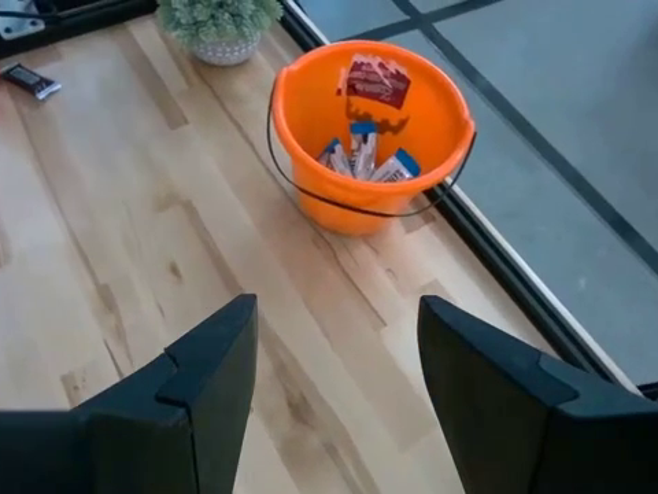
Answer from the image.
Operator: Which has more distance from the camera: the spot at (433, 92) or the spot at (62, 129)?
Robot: spot at (62, 129)
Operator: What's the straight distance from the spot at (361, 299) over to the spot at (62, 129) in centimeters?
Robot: 38.6
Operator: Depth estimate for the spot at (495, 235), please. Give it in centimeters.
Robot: 48.4
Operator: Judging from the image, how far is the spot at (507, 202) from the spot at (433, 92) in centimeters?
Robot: 127.7
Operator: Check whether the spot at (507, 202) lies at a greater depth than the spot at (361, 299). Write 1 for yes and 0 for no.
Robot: 1
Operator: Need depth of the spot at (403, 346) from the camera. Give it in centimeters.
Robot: 42.4
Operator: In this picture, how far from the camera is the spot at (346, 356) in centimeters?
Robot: 41.3
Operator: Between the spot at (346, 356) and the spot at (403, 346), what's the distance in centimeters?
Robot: 5.6
